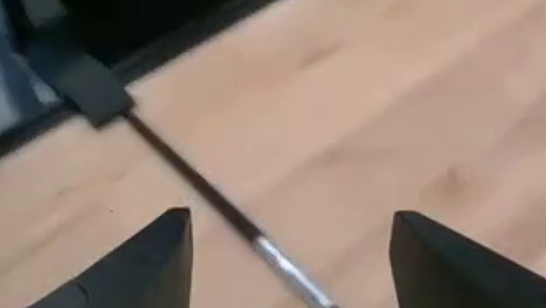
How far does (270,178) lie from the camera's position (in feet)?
0.823

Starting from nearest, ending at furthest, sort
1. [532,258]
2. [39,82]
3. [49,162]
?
[532,258], [49,162], [39,82]

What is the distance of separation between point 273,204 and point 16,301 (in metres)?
0.113

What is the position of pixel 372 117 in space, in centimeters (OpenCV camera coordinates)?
(4.7, -1.7, 26.9)

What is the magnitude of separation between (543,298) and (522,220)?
6.62 inches

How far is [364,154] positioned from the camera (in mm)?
255

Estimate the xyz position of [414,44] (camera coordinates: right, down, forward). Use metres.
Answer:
(0.073, -0.057, 0.298)

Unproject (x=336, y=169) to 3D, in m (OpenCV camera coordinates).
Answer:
(0.028, 0.007, 0.251)

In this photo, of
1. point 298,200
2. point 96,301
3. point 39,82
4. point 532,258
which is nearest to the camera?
point 96,301

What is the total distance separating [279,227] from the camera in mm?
234

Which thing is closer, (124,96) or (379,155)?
(379,155)

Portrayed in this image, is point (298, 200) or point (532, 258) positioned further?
point (298, 200)

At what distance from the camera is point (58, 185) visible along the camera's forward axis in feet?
0.849

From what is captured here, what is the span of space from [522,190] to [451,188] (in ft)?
0.092

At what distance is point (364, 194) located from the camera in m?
0.242

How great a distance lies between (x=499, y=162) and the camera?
0.245m

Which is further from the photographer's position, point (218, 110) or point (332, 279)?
point (218, 110)

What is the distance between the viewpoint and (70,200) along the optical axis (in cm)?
25.2

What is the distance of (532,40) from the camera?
0.957 feet

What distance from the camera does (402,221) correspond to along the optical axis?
0.103 metres

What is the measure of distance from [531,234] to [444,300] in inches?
6.19

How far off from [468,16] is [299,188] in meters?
0.143

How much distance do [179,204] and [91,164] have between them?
0.172 feet
